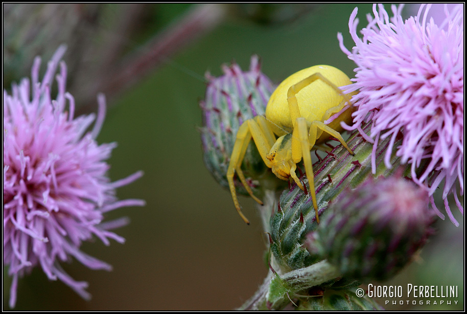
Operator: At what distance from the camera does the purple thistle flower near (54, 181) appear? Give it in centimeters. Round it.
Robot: Roughly 5 cm.
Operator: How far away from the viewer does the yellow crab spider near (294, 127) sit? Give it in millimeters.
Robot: Approximately 41 mm.
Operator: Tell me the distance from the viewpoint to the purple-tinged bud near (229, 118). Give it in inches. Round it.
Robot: The purple-tinged bud near (229, 118) sits about 2 in away.
